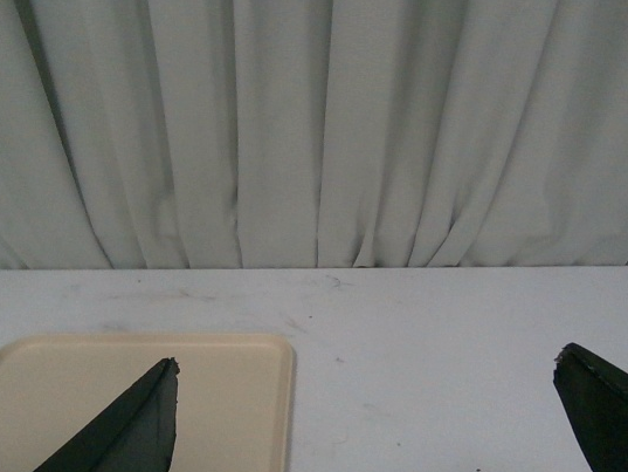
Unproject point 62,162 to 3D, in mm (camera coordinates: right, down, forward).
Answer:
(-297, -87, 548)

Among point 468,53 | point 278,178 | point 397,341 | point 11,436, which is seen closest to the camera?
point 11,436

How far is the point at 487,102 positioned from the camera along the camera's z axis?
19.30 inches

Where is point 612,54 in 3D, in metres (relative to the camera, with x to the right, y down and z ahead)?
(0.301, -0.183, 0.476)

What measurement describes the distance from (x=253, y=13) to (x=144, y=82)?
0.14 metres

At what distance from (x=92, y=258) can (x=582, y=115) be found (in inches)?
24.81

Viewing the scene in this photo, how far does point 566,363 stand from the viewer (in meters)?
0.09

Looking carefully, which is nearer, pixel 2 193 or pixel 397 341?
pixel 397 341

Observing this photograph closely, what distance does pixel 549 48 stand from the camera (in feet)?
1.53

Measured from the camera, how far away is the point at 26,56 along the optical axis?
0.48m

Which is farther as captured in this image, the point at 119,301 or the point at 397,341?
the point at 119,301

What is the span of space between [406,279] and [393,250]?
4.2 cm

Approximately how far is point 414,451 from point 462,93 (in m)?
0.35

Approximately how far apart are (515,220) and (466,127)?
15.0 cm

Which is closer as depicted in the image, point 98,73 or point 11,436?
point 11,436

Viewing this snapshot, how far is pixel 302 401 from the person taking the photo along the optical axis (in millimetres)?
429

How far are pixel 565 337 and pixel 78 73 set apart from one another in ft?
1.96

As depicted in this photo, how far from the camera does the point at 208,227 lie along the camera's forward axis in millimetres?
592

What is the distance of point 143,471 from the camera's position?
0.08 metres

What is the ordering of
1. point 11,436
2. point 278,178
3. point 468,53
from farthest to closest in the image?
1. point 278,178
2. point 468,53
3. point 11,436

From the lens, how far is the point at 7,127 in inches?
20.18

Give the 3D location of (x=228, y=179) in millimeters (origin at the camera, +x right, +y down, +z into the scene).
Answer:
(-100, -66, 551)

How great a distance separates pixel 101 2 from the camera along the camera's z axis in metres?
0.44
